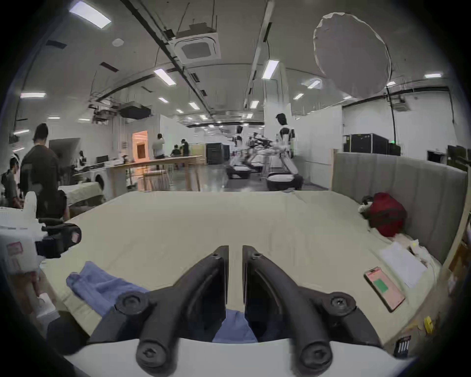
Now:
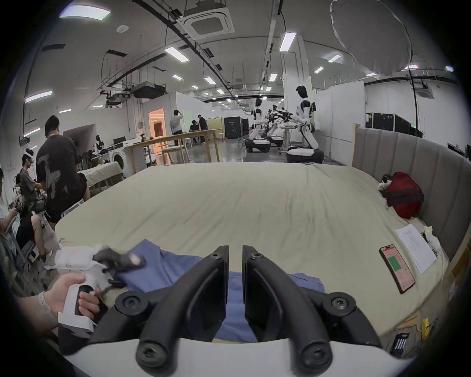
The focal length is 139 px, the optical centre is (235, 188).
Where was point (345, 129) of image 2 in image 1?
[323, 154]
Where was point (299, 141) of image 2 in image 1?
[279, 167]
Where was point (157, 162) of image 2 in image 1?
[138, 186]
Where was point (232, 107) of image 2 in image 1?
[215, 133]
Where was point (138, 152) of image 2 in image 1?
[119, 175]
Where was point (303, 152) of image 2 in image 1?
[283, 178]
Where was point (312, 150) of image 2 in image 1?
[291, 175]
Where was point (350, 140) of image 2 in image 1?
[329, 163]
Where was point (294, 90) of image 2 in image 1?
[274, 118]
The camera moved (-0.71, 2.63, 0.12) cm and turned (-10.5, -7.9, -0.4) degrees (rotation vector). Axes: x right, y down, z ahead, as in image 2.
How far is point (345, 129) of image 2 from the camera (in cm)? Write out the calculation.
In image 1: (323, 154)
Lens distortion: too large to triangulate
Depth ≈ 209.1 cm
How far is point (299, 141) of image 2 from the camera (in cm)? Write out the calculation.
In image 1: (279, 167)
Lens distortion: too large to triangulate
Depth ≈ 466.2 cm
